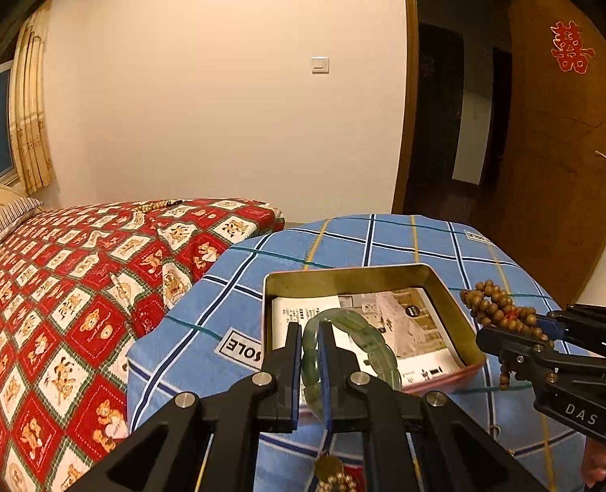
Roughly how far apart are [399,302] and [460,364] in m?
0.11

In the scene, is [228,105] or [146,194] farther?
[146,194]

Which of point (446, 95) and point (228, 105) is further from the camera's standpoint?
point (446, 95)

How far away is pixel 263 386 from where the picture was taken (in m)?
0.07

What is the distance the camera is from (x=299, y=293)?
0.29 meters

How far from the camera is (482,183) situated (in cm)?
257.9

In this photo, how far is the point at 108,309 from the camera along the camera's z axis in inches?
10.14

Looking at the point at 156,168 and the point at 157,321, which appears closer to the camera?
the point at 157,321

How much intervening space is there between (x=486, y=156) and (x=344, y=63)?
249.4 centimetres

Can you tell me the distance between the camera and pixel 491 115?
205.9cm

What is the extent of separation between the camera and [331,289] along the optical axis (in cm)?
28.9

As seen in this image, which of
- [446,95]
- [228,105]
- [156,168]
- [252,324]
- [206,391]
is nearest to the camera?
[206,391]

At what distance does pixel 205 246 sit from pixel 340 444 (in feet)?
1.18

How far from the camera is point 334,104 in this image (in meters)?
1.14

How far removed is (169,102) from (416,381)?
173.1 cm

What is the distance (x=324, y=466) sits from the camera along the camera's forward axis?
0.424ft

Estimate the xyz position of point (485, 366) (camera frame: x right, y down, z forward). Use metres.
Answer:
(0.199, 0.126, 0.193)

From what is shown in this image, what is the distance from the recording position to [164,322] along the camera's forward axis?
0.759ft

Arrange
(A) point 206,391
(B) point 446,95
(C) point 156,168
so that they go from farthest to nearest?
(B) point 446,95 → (C) point 156,168 → (A) point 206,391

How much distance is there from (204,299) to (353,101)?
122.6 cm

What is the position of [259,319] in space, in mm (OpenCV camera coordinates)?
(-49, 81, 267)

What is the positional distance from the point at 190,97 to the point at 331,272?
4.861 ft

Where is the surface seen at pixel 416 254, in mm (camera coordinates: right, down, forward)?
(178, 12, 365)
